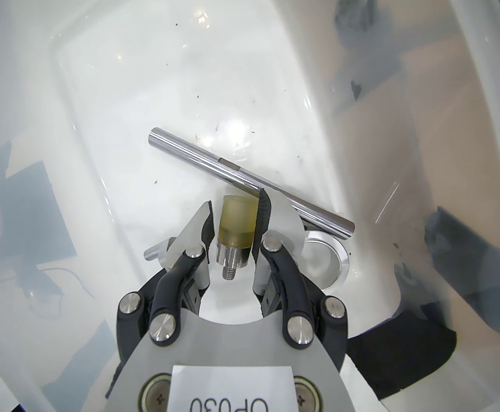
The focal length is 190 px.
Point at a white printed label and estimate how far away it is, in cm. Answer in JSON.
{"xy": [234, 388], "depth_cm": 4.8}
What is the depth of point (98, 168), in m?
0.16
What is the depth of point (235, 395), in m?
0.05
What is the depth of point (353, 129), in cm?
12.7
